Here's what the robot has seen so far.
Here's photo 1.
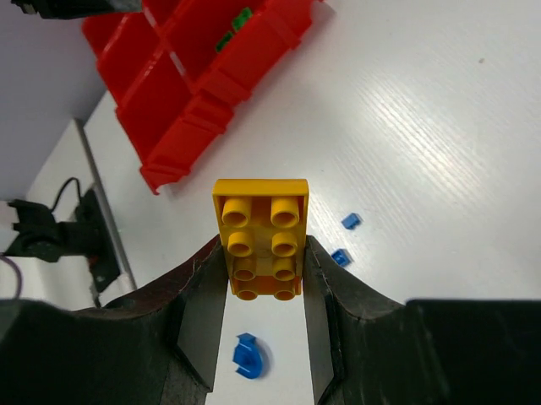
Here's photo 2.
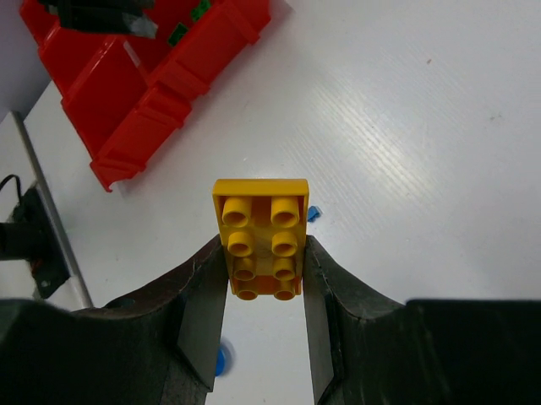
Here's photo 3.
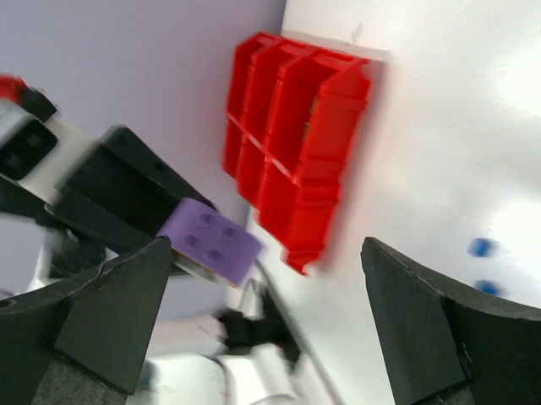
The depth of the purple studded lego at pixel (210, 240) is 20.3 cm.
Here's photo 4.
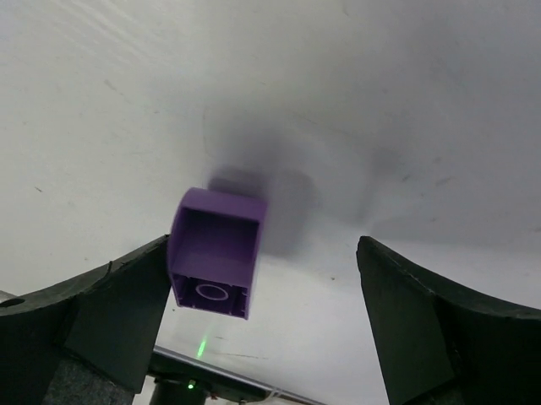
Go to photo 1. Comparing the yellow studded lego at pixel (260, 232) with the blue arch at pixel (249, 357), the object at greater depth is the blue arch.
